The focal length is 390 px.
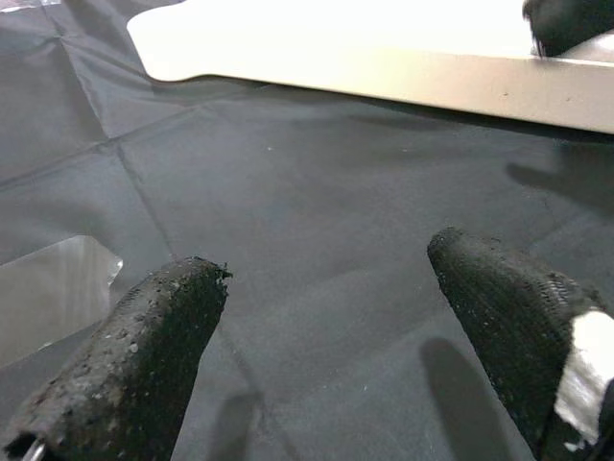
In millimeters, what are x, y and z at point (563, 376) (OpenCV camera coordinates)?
(39, 22, 61)

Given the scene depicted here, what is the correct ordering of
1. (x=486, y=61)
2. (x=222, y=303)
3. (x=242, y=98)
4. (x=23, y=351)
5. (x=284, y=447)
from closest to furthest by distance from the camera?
(x=222, y=303), (x=284, y=447), (x=23, y=351), (x=486, y=61), (x=242, y=98)

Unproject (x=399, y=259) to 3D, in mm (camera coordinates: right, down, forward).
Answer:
(39, 12, 174)

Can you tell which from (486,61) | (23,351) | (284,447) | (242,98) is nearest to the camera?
(284,447)

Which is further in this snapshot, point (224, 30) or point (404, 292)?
point (224, 30)

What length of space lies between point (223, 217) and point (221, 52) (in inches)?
6.09

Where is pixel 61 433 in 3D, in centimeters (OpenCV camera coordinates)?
(-3.3, 2.6, 5.2)

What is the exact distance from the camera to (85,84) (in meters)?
0.301

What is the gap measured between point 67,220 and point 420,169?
187 millimetres

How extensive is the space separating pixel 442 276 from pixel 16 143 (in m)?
0.280

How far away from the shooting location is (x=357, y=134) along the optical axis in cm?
23.5

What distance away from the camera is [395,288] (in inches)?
6.47

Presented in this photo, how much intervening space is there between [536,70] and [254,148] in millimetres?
159

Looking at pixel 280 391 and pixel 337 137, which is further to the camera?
pixel 337 137

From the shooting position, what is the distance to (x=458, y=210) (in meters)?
0.189

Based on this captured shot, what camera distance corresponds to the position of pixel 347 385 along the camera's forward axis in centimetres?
14.0

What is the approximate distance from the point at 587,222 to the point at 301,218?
0.429 feet

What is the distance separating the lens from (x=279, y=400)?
139 millimetres

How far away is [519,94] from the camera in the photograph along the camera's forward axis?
0.219 meters

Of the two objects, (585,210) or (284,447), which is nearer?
(284,447)

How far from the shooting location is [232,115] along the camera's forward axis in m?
0.260

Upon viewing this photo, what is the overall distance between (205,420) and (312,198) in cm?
11.2

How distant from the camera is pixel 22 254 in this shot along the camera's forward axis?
0.192 metres
